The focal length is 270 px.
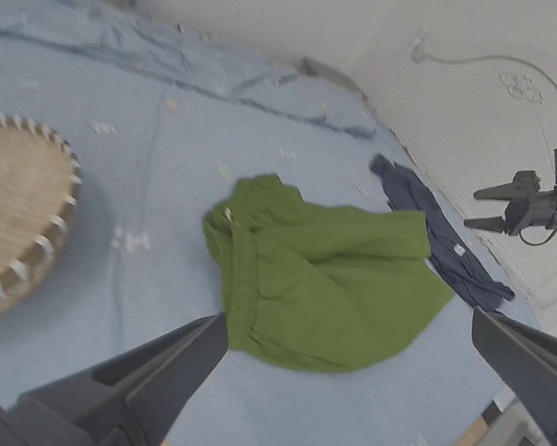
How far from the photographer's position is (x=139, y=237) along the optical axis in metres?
0.352

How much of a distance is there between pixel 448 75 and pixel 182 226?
50.06 inches

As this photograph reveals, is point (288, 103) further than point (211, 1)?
No

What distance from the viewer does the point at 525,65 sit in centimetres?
62.4

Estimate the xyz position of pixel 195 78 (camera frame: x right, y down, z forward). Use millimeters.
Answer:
(-244, -381, 680)

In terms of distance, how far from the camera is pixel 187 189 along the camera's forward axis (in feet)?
1.462

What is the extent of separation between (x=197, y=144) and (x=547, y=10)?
1350mm

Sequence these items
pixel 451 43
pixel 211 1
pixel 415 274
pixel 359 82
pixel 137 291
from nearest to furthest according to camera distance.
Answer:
pixel 137 291
pixel 415 274
pixel 451 43
pixel 211 1
pixel 359 82

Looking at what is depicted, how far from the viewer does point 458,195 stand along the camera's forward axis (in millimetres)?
932

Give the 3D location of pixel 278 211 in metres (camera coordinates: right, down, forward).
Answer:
(0.000, -0.020, 0.462)

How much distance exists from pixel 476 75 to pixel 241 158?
3.494 feet

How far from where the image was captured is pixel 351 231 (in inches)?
17.64

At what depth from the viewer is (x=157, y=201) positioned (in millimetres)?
404

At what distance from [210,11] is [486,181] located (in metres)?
1.727

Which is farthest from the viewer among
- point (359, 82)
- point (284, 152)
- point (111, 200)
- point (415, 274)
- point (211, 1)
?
point (359, 82)

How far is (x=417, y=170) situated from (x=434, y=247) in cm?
51.1

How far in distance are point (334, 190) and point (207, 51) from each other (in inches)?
23.21

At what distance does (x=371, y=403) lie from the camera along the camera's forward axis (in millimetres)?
310

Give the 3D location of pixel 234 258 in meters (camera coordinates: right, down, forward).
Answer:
(-0.052, 0.042, 0.329)

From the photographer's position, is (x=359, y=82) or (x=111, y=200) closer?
(x=111, y=200)

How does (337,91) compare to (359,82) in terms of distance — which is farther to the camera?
(359,82)

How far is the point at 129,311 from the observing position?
0.291m

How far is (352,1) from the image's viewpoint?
135.3cm
